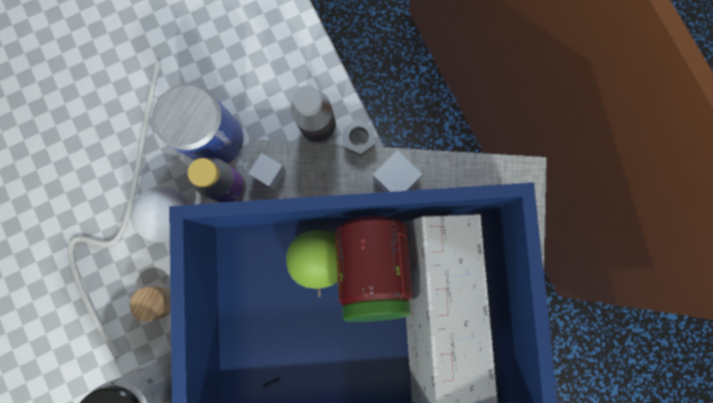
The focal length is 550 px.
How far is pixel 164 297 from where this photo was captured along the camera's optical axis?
0.658 meters

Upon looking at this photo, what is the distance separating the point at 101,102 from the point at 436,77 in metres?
0.985

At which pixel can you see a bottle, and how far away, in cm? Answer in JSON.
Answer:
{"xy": [217, 180], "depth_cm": 60.4}

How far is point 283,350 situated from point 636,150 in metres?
0.546

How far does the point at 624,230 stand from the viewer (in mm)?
890

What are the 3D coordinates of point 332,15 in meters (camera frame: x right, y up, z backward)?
(-0.068, 0.525, -1.542)

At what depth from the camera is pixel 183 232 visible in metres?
0.575

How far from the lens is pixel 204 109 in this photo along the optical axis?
59.9 cm

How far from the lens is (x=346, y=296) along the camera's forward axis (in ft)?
1.845

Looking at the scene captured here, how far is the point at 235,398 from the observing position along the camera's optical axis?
0.663 meters

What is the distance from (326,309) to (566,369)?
38.49 inches

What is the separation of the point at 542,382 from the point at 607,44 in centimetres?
43.9

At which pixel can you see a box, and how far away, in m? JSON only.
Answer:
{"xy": [449, 316], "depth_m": 0.582}

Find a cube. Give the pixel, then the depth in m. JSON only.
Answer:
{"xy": [397, 174], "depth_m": 0.650}

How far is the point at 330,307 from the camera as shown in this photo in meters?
0.672

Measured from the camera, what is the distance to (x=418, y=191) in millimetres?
567

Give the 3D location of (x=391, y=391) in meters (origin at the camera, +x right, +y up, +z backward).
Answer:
(0.042, -0.227, -0.657)
